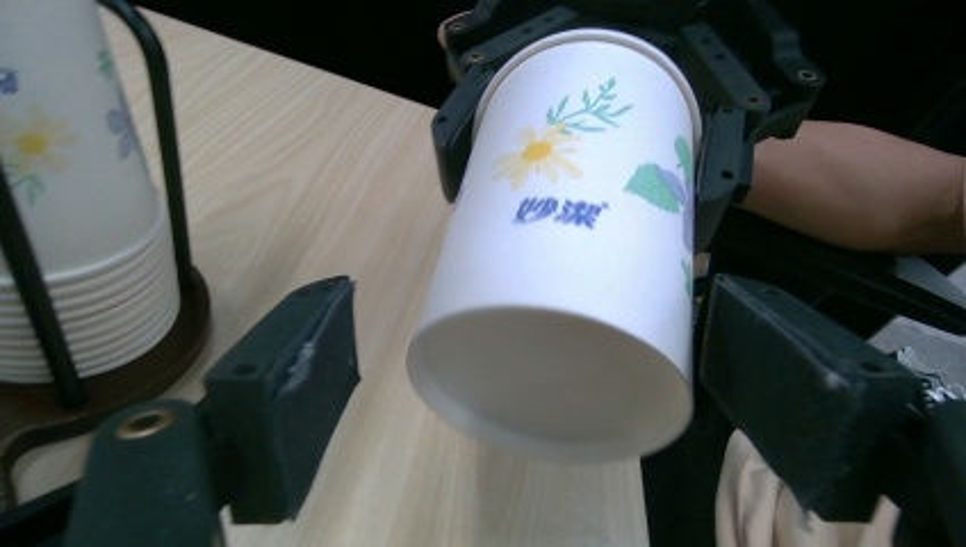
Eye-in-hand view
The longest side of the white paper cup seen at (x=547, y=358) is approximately 10.3 cm.
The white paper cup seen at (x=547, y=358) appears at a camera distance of 9.1 cm.
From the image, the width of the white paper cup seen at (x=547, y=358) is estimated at 5.0 cm.
